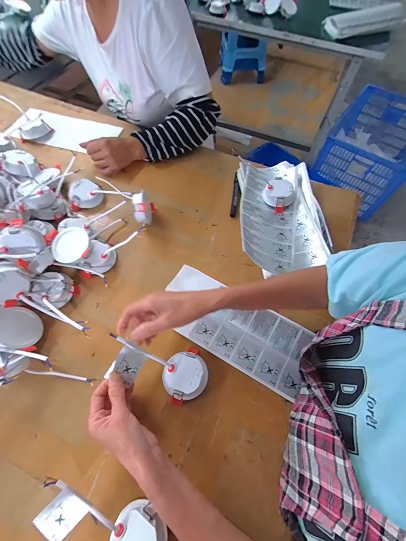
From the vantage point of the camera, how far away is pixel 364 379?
245 millimetres

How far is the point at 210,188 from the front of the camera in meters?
0.64

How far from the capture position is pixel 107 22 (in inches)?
23.75

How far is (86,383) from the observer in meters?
0.41

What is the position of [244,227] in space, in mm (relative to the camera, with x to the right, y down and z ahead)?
(83, -86, 505)

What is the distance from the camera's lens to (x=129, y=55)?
616 millimetres

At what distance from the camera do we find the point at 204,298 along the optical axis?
1.188 ft

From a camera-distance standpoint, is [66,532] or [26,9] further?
[26,9]

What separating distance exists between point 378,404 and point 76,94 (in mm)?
2813

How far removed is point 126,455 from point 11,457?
0.660ft

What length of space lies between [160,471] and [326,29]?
1603mm

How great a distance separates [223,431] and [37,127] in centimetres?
85.5

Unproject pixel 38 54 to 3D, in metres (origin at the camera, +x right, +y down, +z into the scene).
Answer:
(-0.530, -0.698, 0.811)

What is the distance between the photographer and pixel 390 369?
22.2cm

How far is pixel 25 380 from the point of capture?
41.1 centimetres

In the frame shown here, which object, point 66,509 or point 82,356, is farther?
point 82,356

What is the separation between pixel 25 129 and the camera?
0.68m

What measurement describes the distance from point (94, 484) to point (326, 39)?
159.4 cm

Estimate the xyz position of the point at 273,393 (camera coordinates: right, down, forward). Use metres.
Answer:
(0.114, 0.200, 0.406)

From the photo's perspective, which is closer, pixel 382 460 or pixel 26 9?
pixel 382 460

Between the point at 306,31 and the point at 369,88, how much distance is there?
77.6cm

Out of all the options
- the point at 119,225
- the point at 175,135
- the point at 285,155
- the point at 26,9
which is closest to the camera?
the point at 119,225

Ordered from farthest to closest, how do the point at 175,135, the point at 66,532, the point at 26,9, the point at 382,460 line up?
the point at 26,9, the point at 175,135, the point at 66,532, the point at 382,460
